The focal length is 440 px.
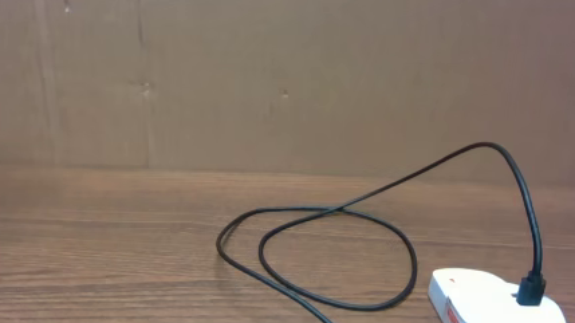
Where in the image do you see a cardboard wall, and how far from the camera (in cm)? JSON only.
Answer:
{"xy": [341, 56], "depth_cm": 58.0}

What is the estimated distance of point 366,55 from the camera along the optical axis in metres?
0.580

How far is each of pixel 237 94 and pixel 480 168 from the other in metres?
0.353

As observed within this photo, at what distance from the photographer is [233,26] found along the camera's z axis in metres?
0.560

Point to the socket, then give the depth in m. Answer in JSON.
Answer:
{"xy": [503, 316], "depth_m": 0.329}

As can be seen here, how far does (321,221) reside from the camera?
0.514 m

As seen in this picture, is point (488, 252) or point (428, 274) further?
point (488, 252)

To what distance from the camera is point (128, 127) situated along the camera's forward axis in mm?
604

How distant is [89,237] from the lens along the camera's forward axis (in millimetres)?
447

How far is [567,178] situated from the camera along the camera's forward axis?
65.3 centimetres

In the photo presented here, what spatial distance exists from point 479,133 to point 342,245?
28.1 cm

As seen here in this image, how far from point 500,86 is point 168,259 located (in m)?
0.470

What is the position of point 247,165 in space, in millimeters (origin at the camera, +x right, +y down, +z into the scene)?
(-60, 6, 632)

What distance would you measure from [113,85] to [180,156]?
135 millimetres

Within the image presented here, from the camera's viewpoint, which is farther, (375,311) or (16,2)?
(16,2)

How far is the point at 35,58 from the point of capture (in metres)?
0.562

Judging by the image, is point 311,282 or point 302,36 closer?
point 311,282

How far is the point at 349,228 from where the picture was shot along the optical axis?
1.657 ft

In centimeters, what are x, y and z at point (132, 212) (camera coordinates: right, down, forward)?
(-18.7, 6.1, 50.3)
